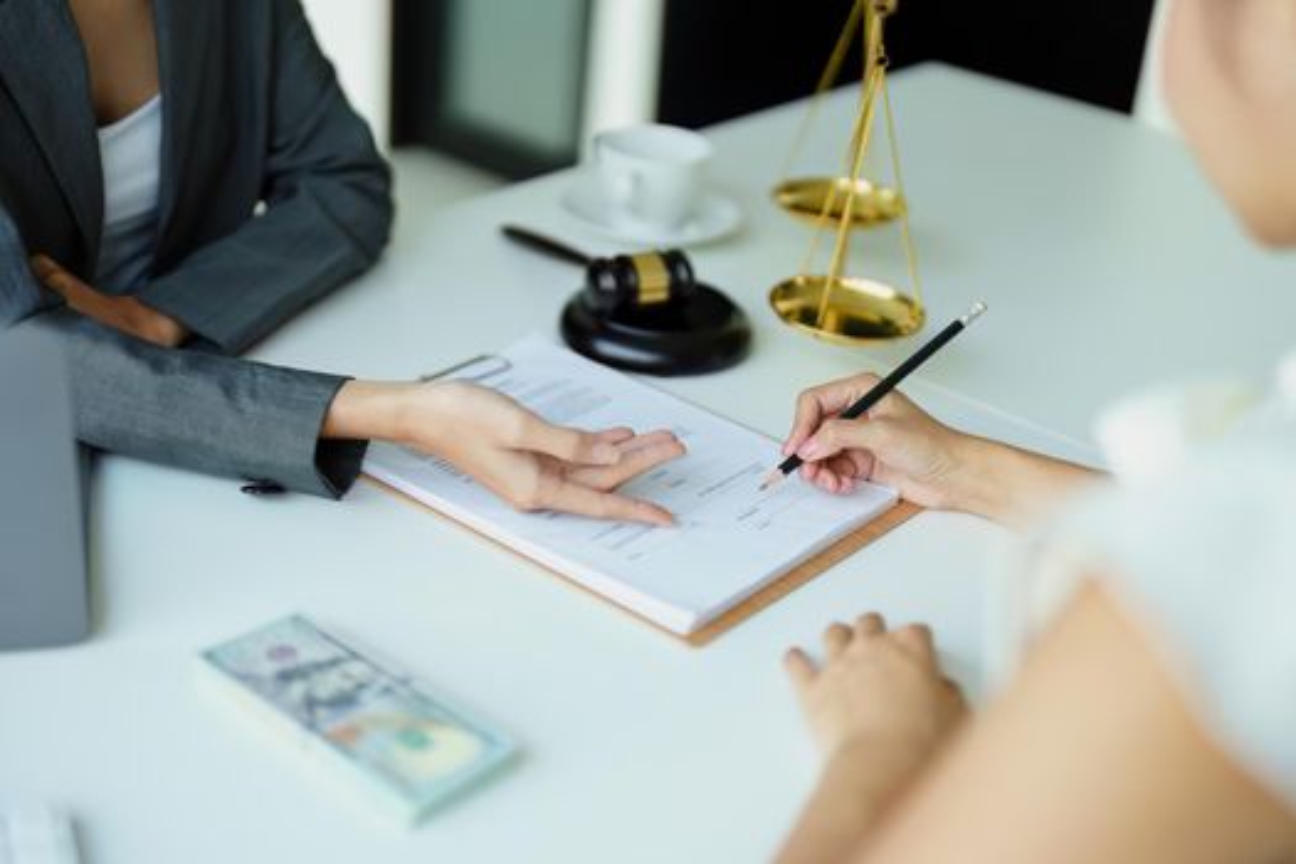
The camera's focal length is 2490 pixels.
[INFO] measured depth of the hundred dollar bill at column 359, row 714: 1.17 m
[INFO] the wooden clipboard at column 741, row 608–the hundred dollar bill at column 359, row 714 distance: 0.23 m
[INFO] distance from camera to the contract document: 1.38 m
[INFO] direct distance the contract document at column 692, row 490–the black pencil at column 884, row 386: 0.13 m
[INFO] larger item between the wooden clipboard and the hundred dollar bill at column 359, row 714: the wooden clipboard
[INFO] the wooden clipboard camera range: 1.29 m
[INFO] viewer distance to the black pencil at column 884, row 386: 1.42 m
